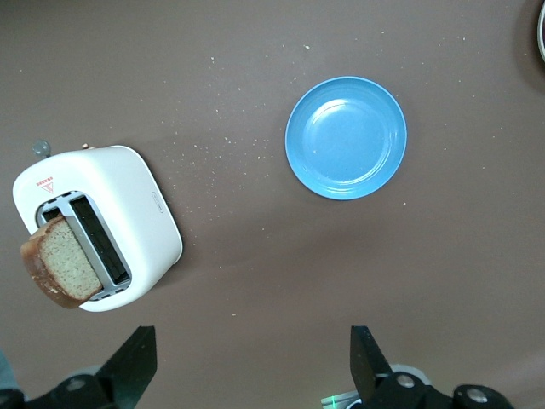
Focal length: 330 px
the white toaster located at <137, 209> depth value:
0.47 meters.
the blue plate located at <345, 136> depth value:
0.55 meters.
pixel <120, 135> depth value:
0.57 meters.
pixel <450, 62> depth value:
0.53 meters.
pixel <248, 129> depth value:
0.56 meters.
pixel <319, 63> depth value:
0.53 meters.
